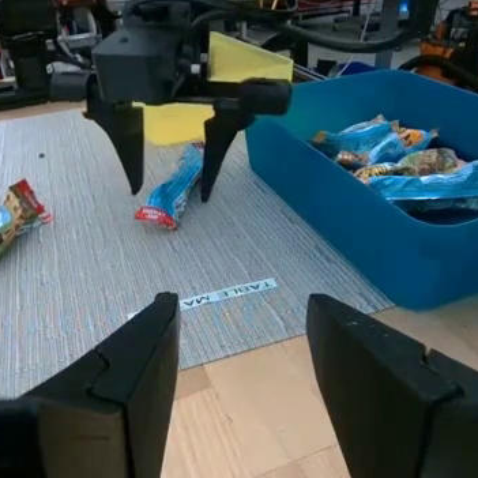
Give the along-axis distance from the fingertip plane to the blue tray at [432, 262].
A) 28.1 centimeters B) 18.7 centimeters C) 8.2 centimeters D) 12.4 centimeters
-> D
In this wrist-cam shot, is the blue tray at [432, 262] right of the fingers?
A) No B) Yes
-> B
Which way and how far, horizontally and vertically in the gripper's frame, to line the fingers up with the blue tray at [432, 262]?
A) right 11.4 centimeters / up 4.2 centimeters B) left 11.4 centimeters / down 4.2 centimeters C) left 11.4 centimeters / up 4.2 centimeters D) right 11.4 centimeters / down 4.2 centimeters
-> D
